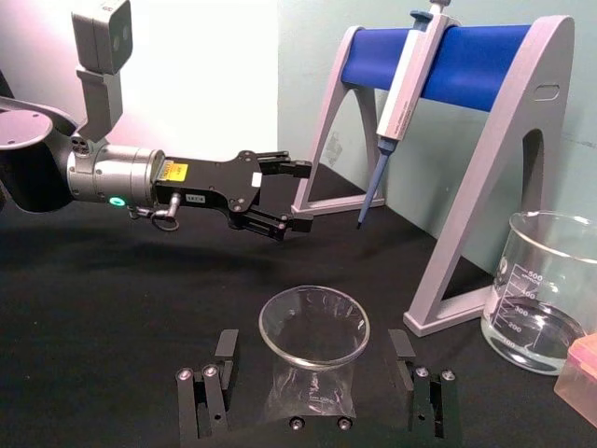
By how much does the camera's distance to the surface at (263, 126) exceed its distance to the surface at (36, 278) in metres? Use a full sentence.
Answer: The surface at (263, 126) sits deeper in the scene than the surface at (36, 278), by 0.672 m.
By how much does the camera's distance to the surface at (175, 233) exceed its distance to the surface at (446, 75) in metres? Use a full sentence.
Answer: The surface at (175, 233) sits deeper in the scene than the surface at (446, 75), by 0.168 m.
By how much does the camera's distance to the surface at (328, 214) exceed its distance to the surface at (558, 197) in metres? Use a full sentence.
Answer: The surface at (328, 214) sits deeper in the scene than the surface at (558, 197), by 0.226 m.
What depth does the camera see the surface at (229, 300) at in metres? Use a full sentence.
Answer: The surface at (229, 300) appears at a camera distance of 0.385 m.
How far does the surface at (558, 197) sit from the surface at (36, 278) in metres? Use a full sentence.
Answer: distance from the surface at (36, 278) to the surface at (558, 197) is roughly 0.562 m
